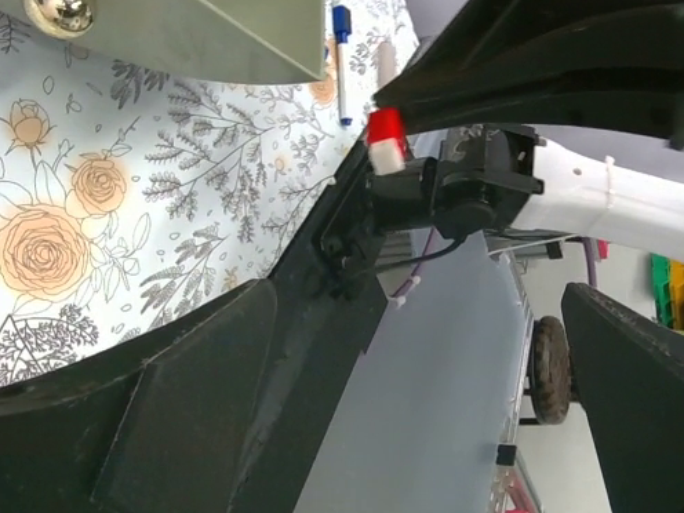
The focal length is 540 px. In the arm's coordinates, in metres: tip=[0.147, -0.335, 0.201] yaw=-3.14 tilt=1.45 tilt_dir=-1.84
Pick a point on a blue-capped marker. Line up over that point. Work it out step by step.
Blue-capped marker: at (342, 24)
Where the gripper would land: (13, 338)
Error right in the picture ~ 0.168 m
Error up in the picture ~ 0.300 m
Picture right, in the arm's axes = (cos(yaw), sin(yaw)) = (cos(-3.14), sin(-3.14)) = (-1.000, -0.002)
Picture up, in the arm's axes = (-sin(yaw), cos(yaw)) = (0.002, -1.000)
Move = error right * picture right + error up * picture up = 0.168 * (-1.000, -0.002) + 0.300 * (0.002, -1.000) = (-0.167, -0.300) m
New position = tip + move = (0.147, -0.335) + (-0.167, -0.300) = (-0.020, -0.635) m
Length of the move = sqrt((-0.167)**2 + (-0.300)**2) = 0.343 m
Lined up already (within 0.02 m)? 0.343 >= 0.02, so no
